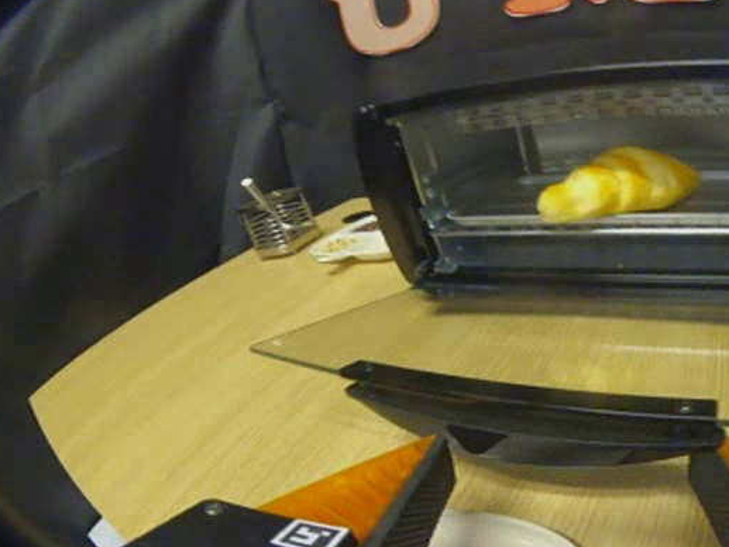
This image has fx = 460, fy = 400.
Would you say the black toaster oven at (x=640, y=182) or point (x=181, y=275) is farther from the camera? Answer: Point (x=181, y=275)
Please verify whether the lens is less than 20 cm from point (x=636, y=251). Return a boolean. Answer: False
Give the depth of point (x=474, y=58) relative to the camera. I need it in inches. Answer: 29 in
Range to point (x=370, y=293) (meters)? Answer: 0.46 m
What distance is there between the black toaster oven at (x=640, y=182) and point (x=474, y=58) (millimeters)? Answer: 627 mm
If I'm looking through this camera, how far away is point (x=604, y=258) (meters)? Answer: 0.29 m
